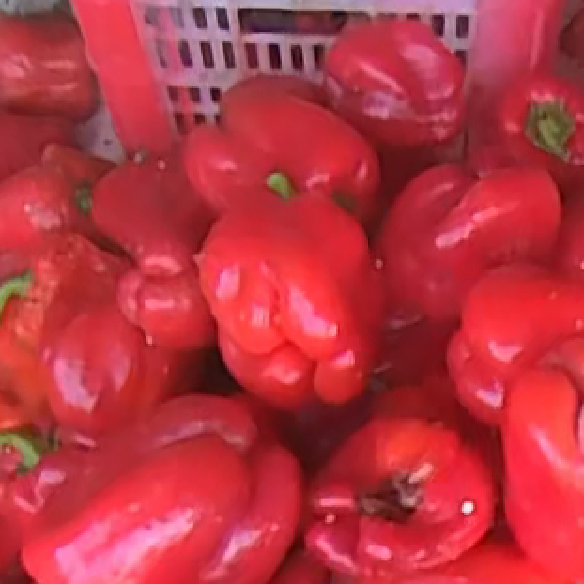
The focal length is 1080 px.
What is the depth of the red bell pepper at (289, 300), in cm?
57.4
